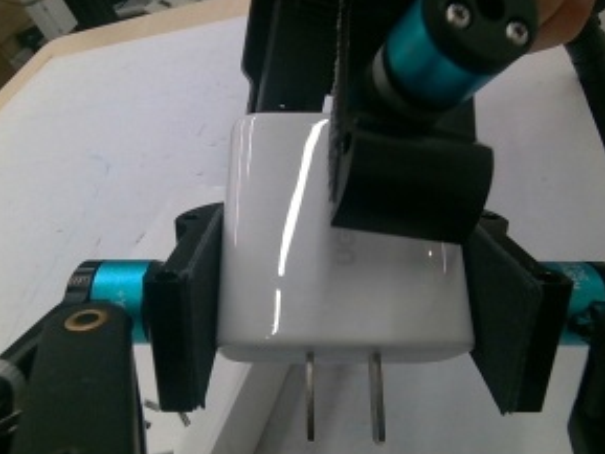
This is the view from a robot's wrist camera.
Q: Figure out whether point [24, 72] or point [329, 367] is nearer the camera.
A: point [329, 367]
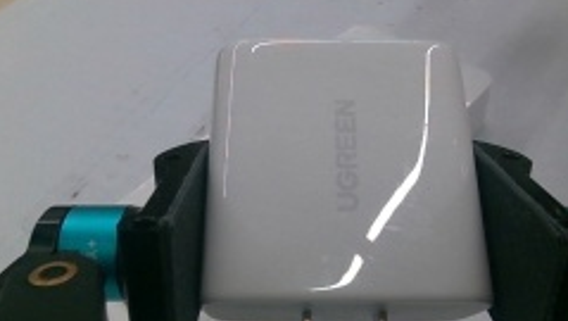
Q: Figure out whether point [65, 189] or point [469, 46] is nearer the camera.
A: point [65, 189]
